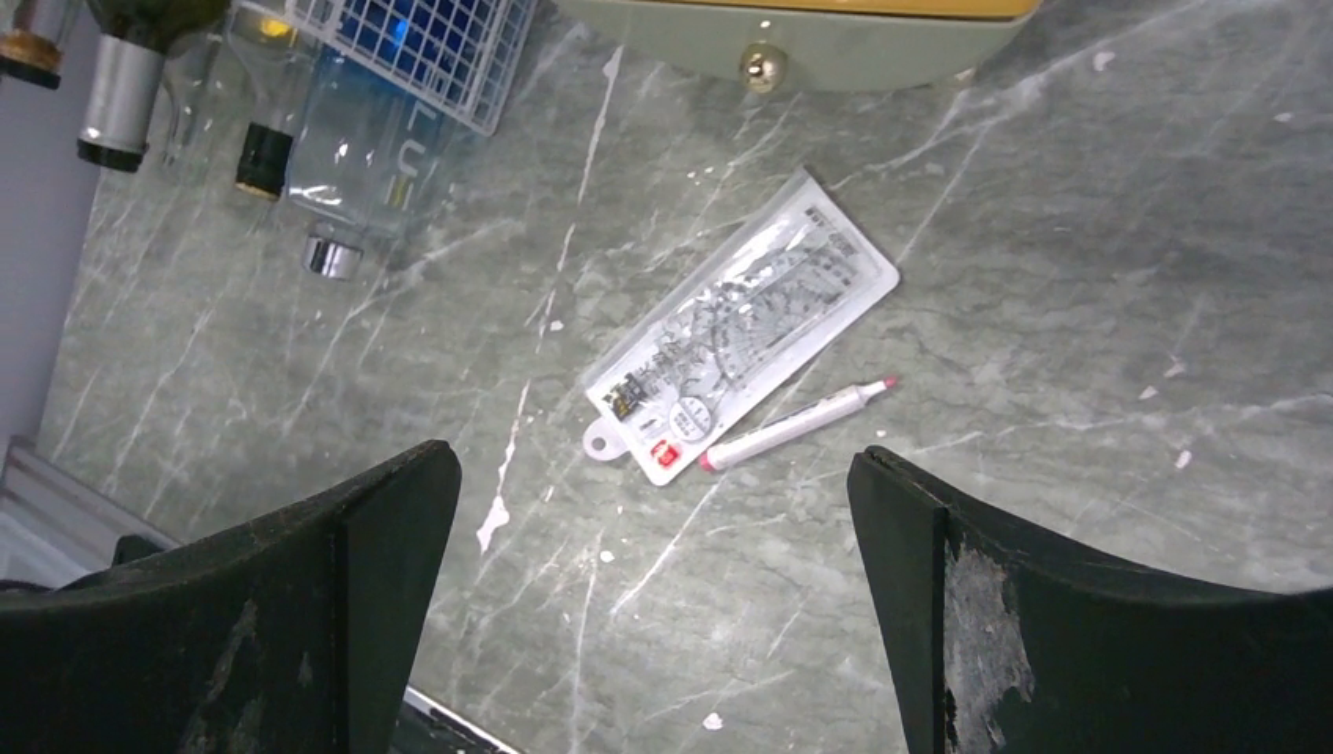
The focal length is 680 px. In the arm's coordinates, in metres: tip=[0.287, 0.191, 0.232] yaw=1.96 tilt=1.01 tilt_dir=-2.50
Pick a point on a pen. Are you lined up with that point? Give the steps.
Pen: at (854, 396)
Spot straight below the gripper: (831, 447)
Gap right in the image ≈ 0.014 m
Gap up in the image ≈ 0.026 m
Image right, in the arm's axes = (cos(yaw), sin(yaw)) = (cos(1.96), sin(1.96)) = (-0.379, 0.925)
Image up, in the arm's axes = (-sin(yaw), cos(yaw)) = (-0.925, -0.379)
Move = gap right × image right + gap up × image up = 0.014 × (-0.379, 0.925) + 0.026 × (-0.925, -0.379) = (-0.029, 0.003) m
Goal = tip + move = (0.287, 0.191) + (-0.029, 0.003) = (0.258, 0.194) m
Length of the move = √((-0.029)² + 0.003²) = 0.029 m
Lined up (within 0.02 m)? 0.029 ≥ 0.02, so no
